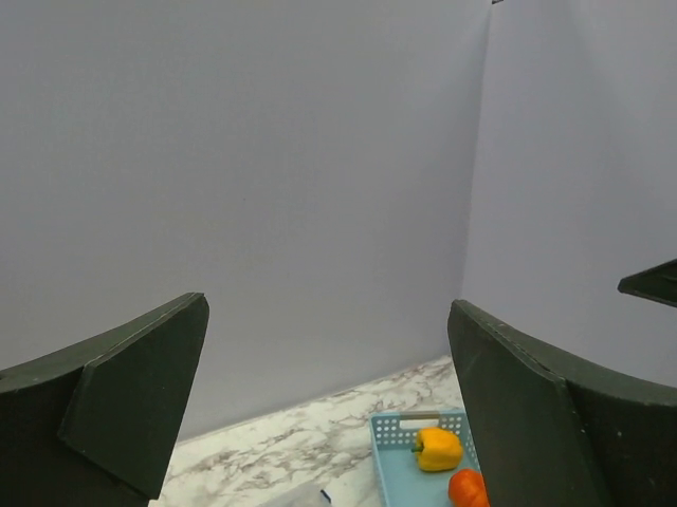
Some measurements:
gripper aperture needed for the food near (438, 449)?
approx. 3.6 inches
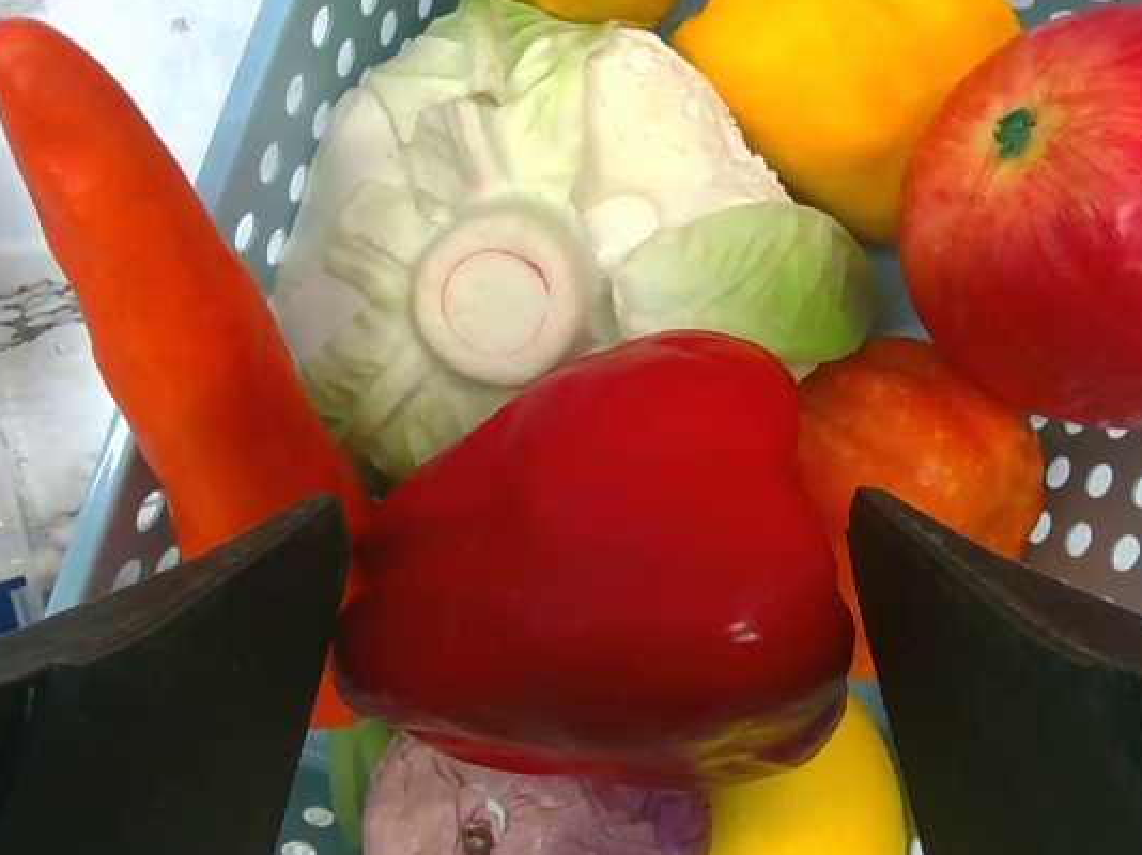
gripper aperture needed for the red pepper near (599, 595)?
approx. 3.1 inches
